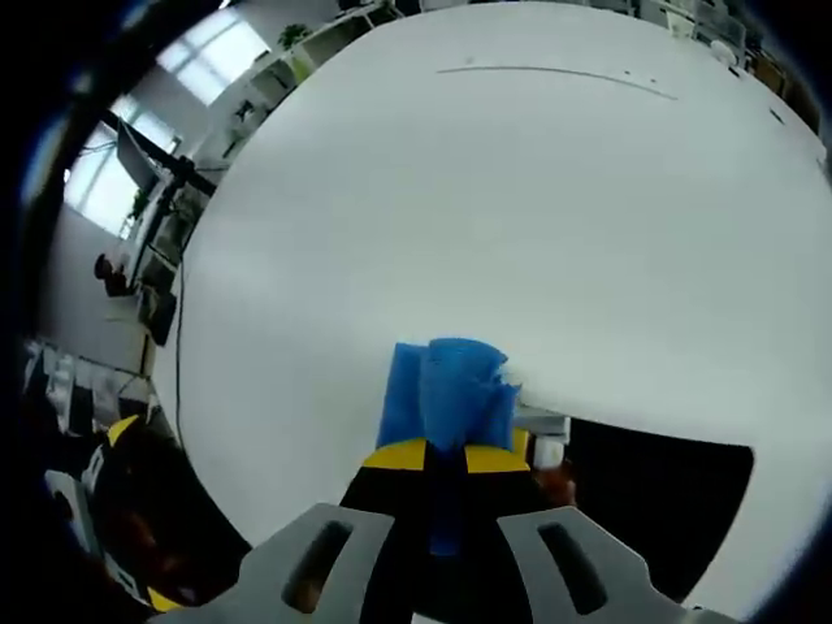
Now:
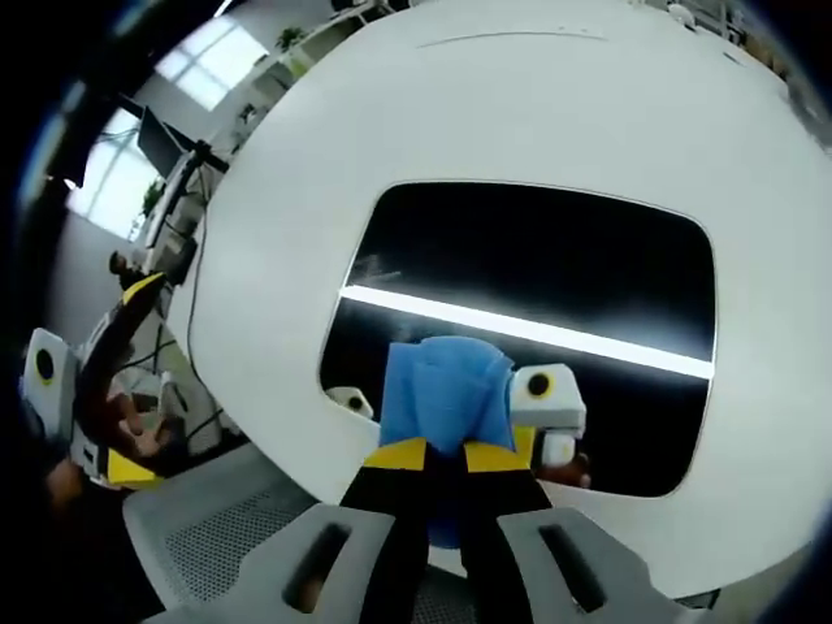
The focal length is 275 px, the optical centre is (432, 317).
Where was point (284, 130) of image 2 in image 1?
[267, 171]
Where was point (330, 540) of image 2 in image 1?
on the gripper
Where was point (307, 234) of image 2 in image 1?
[306, 395]
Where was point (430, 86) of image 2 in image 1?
[471, 156]
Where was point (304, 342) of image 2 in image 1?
hidden
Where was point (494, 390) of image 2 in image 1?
moved
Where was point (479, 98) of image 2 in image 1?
[550, 207]
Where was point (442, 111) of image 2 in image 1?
[495, 223]
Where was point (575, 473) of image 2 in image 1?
on the gripper
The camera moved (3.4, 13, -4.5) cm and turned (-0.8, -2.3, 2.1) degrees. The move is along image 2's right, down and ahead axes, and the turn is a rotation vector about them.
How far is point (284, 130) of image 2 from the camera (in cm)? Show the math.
Same point in image 1: (267, 171)
Lens distortion: too large to triangulate
Depth ≈ 35.4 cm
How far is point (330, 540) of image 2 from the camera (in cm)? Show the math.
Same point in image 1: it moves with the camera, so can't triangulate
Depth ≈ 4.8 cm
